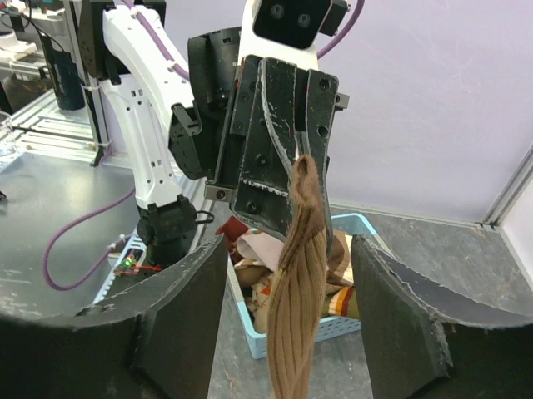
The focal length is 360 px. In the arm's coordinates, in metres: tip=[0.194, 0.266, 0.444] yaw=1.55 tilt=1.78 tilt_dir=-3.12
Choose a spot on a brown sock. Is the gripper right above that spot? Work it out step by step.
Brown sock: at (298, 284)
Spot straight below the gripper: (287, 248)
Gap right in the picture ≈ 0.008 m
Gap up in the picture ≈ -0.007 m
Picture right, in the arm's axes = (cos(yaw), sin(yaw)) = (cos(1.55), sin(1.55)) = (0.021, 1.000)
Picture up, in the arm's axes = (-sin(yaw), cos(yaw)) = (-1.000, 0.021)
Move = gap right · picture right + gap up · picture up = 0.008 · (0.021, 1.000) + (-0.007) · (-1.000, 0.021) = (0.007, 0.008) m
New position = tip + move = (0.194, 0.266) + (0.007, 0.008) = (0.201, 0.274) m
Distance to move = √(0.007² + 0.008²) = 0.011 m
Lined up (within 0.02 m)? 0.011 < 0.02, so yes
